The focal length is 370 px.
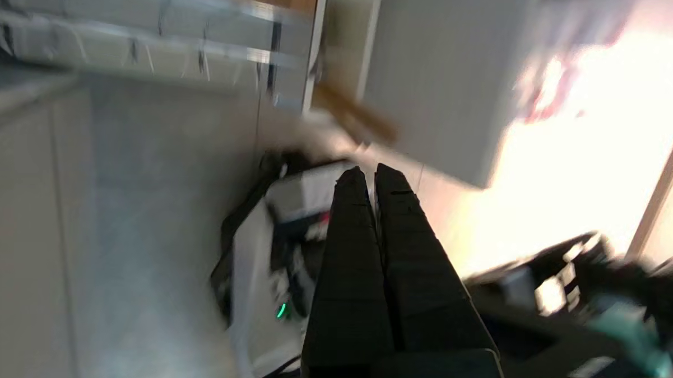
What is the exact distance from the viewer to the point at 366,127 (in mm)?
439

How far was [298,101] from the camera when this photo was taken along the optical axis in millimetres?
453

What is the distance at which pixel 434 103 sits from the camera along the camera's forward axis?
384 millimetres

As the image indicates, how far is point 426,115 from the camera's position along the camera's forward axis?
0.392 m

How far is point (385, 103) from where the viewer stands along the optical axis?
44.0cm

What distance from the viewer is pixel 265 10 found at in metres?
0.421

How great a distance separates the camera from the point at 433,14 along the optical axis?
0.379 meters
